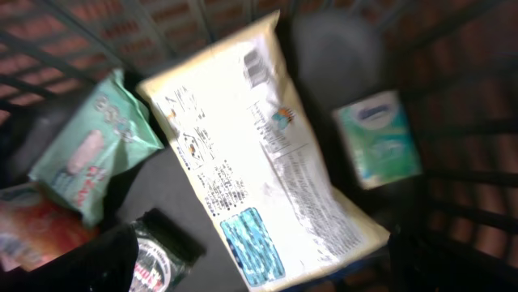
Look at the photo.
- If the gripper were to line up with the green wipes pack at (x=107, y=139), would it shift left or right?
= left
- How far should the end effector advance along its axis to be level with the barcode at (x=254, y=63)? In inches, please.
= 5
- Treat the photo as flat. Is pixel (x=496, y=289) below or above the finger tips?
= Below
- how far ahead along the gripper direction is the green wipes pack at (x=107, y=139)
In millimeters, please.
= 112
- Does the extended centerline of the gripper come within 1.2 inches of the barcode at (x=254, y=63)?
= No
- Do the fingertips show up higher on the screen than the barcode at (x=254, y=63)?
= No
